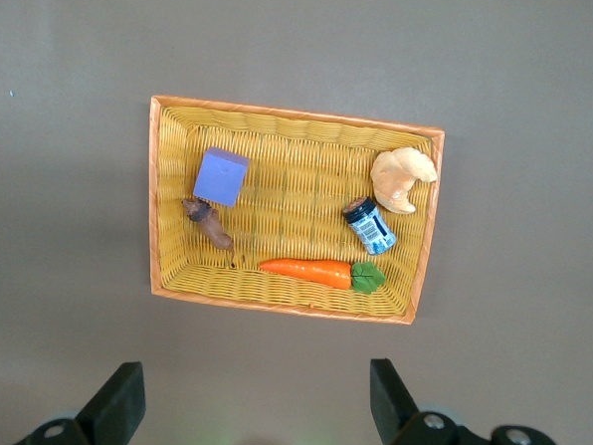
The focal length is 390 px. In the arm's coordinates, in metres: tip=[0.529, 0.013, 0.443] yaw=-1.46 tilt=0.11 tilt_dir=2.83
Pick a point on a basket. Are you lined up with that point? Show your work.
Basket: pixel (311, 158)
Where the gripper would land: (287, 202)
Gap right in the picture ≈ 0.037 m
Gap up in the picture ≈ 0.065 m
Picture right, in the arm's axes = (cos(yaw), sin(yaw)) = (cos(-1.46), sin(-1.46)) = (0.111, -0.994)
Picture up, in the arm's axes = (-sin(yaw), cos(yaw)) = (0.994, 0.111)
Move = gap right × picture right + gap up × picture up = 0.037 × (0.111, -0.994) + 0.065 × (0.994, 0.111) = (0.069, -0.030) m
Target = tip + move = (0.529, 0.013) + (0.069, -0.030) = (0.598, -0.017) m
Distance to move = √(0.069² + (-0.030)²) = 0.075 m
Lined up (within 0.02 m)? 0.075 ≥ 0.02, so no
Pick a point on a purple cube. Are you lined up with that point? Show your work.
Purple cube: pixel (223, 169)
Where the gripper would land: (287, 202)
Gap right in the picture ≈ -0.083 m
Gap up in the picture ≈ 0.056 m
Picture right, in the arm's axes = (cos(yaw), sin(yaw)) = (cos(-1.46), sin(-1.46)) = (0.111, -0.994)
Picture up, in the arm's axes = (-sin(yaw), cos(yaw)) = (0.994, 0.111)
Move = gap right × picture right + gap up × picture up = -0.083 × (0.111, -0.994) + 0.056 × (0.994, 0.111) = (0.046, 0.089) m
Target = tip + move = (0.529, 0.013) + (0.046, 0.089) = (0.575, 0.102) m
Distance to move = √(0.046² + 0.089²) = 0.100 m
Lined up (within 0.02 m)? 0.100 ≥ 0.02, so no
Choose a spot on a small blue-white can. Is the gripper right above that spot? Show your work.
Small blue-white can: pixel (362, 214)
Where the gripper would land: (287, 202)
Gap right in the picture ≈ 0.109 m
Gap up in the picture ≈ -0.011 m
Picture right, in the arm's axes = (cos(yaw), sin(yaw)) = (cos(-1.46), sin(-1.46)) = (0.111, -0.994)
Picture up, in the arm's axes = (-sin(yaw), cos(yaw)) = (0.994, 0.111)
Move = gap right × picture right + gap up × picture up = 0.109 × (0.111, -0.994) + (-0.011) × (0.994, 0.111) = (0.001, -0.110) m
Target = tip + move = (0.529, 0.013) + (0.001, -0.110) = (0.530, -0.097) m
Distance to move = √(0.001² + (-0.110)²) = 0.110 m
Lined up (within 0.02 m)? 0.110 ≥ 0.02, so no
